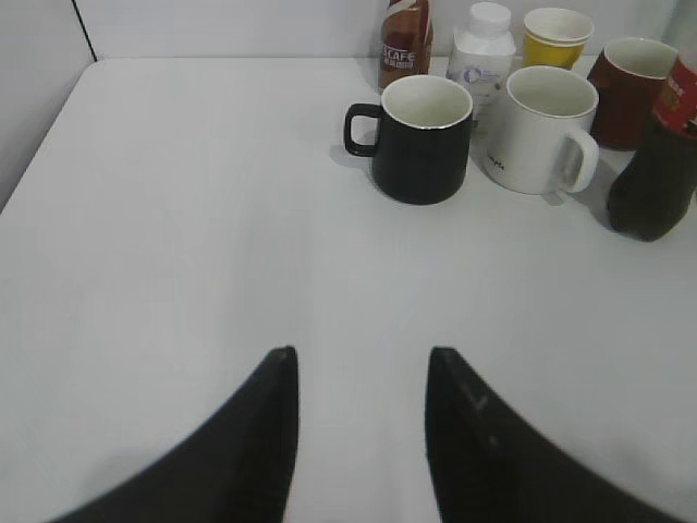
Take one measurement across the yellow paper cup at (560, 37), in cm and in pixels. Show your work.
Actual size ≈ 6.1 cm
Edges: (524, 35), (585, 40)
Size in the image = √((585 - 524)² + (40 - 35)²) = 61 px
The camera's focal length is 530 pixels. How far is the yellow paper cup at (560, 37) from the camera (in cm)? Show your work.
Distance = focal length × actual size / size in the image = 530 × 6.1 / 61 = 53.0 cm
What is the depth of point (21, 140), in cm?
55.9
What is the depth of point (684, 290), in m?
0.431
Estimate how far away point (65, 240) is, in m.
0.459
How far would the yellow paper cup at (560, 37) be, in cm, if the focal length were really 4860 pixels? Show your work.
Distance = focal length × actual size / size in the image = 4860 × 6.1 / 61 = 486.0 cm
